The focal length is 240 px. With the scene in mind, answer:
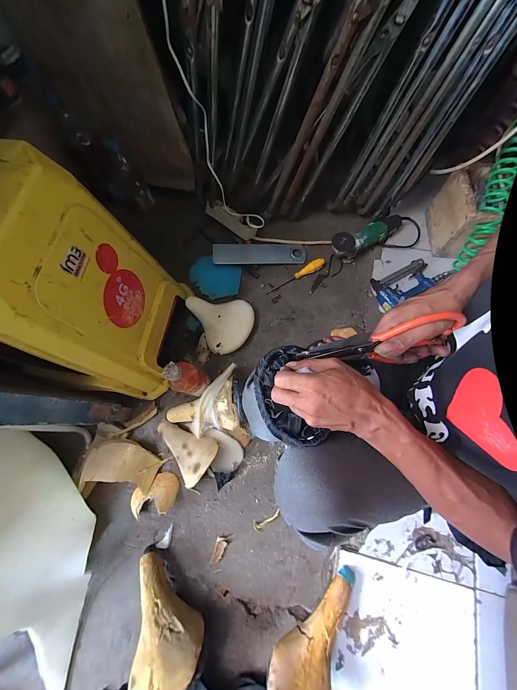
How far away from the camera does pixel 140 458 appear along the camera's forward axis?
0.619 metres

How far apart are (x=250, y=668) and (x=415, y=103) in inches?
51.54

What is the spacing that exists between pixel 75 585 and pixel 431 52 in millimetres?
1331

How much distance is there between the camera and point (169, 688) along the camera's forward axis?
442 mm

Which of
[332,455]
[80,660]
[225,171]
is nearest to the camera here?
[332,455]

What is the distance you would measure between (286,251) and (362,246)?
243 mm

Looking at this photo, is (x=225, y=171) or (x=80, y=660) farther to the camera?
(x=225, y=171)

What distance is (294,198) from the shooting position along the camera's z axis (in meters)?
0.801

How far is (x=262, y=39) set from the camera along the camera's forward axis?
20.69 inches

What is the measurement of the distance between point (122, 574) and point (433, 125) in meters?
1.313

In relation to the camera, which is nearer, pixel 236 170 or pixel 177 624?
pixel 177 624

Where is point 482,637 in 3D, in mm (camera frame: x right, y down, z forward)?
(471, 614, 515)

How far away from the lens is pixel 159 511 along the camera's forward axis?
579mm

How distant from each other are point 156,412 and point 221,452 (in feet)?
0.717

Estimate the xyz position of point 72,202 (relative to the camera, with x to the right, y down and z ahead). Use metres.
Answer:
(-0.288, -0.221, 0.379)

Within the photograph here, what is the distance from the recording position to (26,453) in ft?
1.905

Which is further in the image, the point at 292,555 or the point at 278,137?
the point at 278,137

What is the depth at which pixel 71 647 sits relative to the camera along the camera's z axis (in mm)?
545

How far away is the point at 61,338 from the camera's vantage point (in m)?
0.390

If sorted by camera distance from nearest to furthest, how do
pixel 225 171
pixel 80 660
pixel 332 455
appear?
1. pixel 332 455
2. pixel 80 660
3. pixel 225 171

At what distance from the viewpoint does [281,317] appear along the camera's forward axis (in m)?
0.769

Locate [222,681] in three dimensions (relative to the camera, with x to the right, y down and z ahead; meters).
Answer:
(-0.074, 0.693, 0.503)

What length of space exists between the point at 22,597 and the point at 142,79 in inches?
44.21
